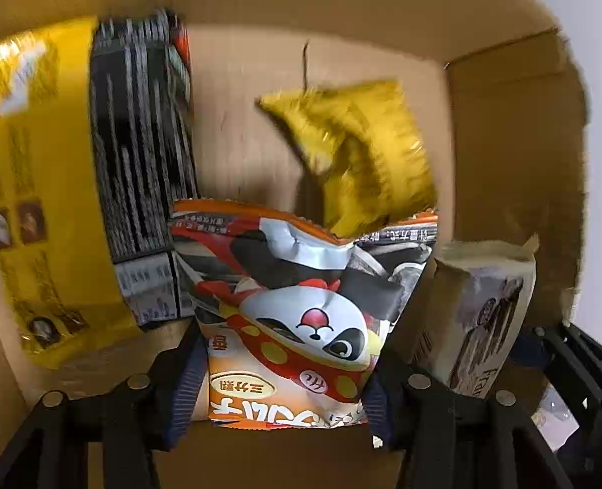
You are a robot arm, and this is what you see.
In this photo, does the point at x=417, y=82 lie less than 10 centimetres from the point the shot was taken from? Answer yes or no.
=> no
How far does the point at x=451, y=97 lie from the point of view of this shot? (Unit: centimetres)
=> 17.3
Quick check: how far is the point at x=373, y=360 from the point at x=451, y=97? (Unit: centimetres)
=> 17.9
